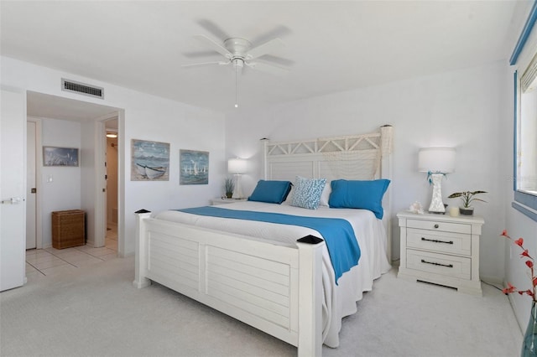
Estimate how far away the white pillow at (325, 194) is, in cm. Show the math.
Edge pixels: (328, 180), (324, 206)
Physical size ≈ 34.6 cm
Size in pixels = √((328 - 324)² + (206 - 180)²) = 26 px
Focal length ≈ 270 px
Depth = focal length · physical size / size in pixels = 270 · 34.6 / 26 = 359.3 cm
